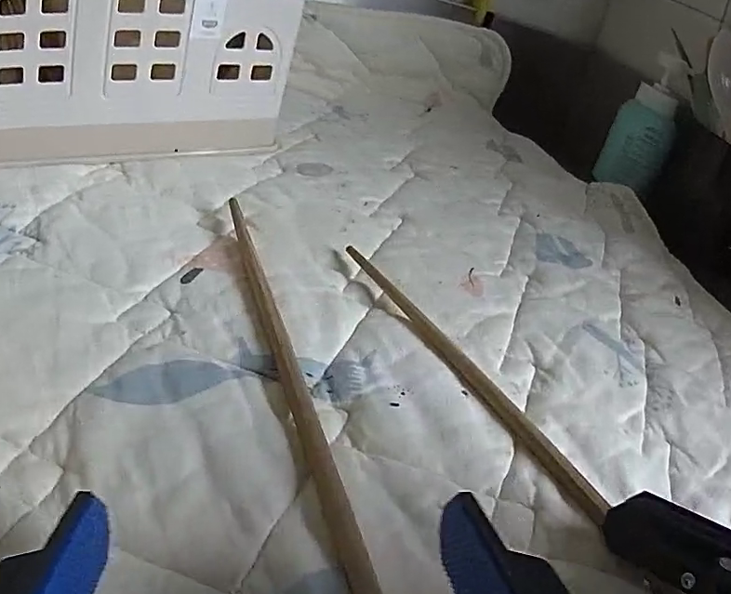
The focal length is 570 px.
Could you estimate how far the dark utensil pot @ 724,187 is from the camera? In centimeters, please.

Roughly 45.4 cm.

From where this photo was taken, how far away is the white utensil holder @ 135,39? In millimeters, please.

Estimated at 264 mm.

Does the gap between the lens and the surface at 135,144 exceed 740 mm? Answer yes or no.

No.

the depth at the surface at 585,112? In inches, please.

Approximately 25.7 in.

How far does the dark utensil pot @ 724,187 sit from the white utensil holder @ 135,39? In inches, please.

Estimated: 19.5 in.

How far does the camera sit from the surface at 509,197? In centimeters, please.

About 40.2 cm.

